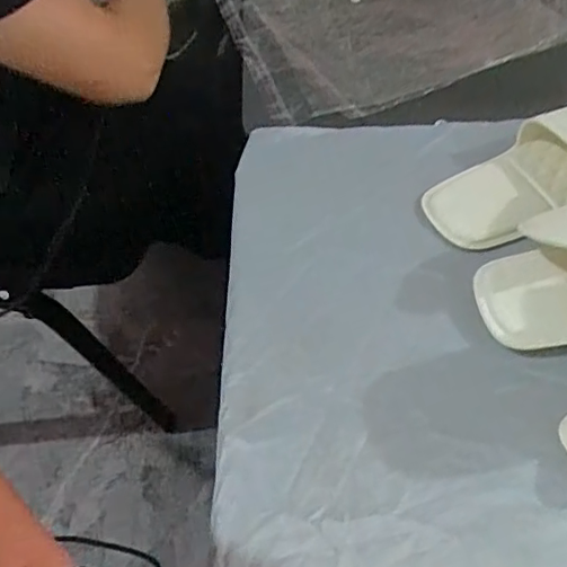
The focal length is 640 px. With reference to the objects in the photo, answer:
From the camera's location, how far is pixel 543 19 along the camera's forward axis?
0.77m

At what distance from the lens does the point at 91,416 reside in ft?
3.94

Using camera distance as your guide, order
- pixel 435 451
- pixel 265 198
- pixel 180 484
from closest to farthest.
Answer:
1. pixel 435 451
2. pixel 265 198
3. pixel 180 484

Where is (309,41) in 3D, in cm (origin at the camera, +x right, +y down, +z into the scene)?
(3.3, -30.9, 78.2)

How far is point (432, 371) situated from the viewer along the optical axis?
1.593 feet

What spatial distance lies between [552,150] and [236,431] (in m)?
0.40

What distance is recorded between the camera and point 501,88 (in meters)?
0.78

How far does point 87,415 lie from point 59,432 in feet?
0.18

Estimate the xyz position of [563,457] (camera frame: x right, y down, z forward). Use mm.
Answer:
(190, 117, 436)

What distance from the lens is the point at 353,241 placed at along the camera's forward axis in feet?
1.88

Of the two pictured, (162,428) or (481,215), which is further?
(162,428)

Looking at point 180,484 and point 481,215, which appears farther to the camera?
point 180,484

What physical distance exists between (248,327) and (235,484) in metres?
0.13

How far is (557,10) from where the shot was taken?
78.1 centimetres

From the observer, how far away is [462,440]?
1.487 feet

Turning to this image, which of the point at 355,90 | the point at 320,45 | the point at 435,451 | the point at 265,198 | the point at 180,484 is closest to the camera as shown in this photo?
the point at 435,451

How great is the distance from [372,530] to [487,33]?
2.001 ft

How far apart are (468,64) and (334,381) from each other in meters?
0.44

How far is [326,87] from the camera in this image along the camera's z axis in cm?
71.4

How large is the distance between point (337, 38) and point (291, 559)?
1.987ft

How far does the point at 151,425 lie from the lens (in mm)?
1184

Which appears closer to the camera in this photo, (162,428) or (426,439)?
(426,439)

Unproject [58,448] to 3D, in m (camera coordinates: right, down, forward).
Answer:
(-0.383, 0.277, 1.149)
